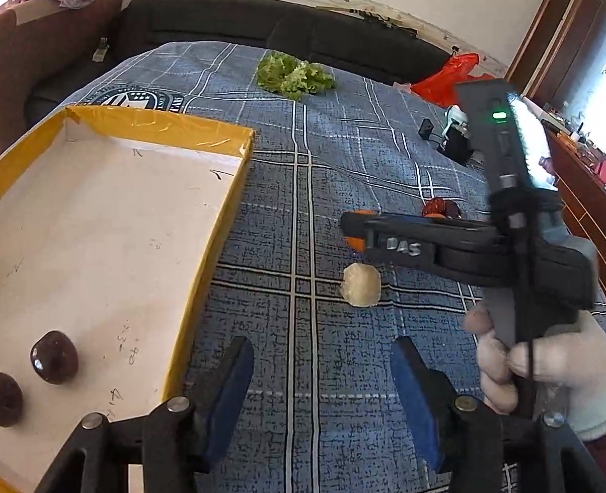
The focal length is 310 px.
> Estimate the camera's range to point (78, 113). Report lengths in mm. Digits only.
247
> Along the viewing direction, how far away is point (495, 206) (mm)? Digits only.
116
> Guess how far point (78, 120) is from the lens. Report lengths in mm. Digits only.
251
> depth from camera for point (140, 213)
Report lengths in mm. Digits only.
223
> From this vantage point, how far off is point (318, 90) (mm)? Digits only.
480
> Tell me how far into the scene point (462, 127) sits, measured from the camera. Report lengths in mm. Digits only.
442
